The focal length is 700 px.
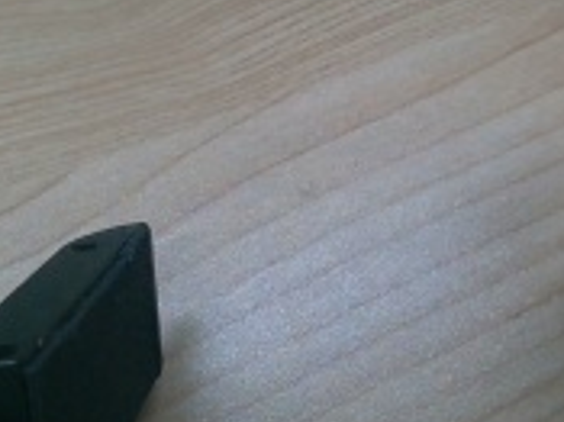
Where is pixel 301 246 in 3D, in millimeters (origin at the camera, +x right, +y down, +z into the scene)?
(3, 6, 114)

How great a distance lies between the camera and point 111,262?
3.29 inches

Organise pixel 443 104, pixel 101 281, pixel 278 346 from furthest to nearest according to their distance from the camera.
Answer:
pixel 443 104 > pixel 278 346 > pixel 101 281

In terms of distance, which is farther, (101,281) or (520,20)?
(520,20)

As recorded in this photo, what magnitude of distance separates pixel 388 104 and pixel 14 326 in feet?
0.260

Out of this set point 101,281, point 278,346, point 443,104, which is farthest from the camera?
point 443,104

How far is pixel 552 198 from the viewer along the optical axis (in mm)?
116

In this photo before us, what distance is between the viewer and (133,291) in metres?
0.087

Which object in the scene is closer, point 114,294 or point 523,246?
point 114,294

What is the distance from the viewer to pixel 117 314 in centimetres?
8.2

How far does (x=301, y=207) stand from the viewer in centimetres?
11.8

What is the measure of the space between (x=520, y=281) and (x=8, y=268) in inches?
3.23

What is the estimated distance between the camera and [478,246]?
0.112m

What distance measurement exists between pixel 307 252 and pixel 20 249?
0.047 metres

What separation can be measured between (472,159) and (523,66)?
0.025 meters

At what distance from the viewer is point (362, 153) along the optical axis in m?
0.123

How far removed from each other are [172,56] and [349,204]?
0.153ft

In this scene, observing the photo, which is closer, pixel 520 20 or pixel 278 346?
pixel 278 346

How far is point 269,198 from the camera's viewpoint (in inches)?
4.70

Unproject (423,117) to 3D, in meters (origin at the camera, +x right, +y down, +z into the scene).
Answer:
(0.026, -0.017, 0.126)

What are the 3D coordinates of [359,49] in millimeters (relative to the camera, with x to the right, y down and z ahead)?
(15, -31, 135)

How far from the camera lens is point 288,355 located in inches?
4.14

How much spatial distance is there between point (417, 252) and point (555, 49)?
0.173 ft
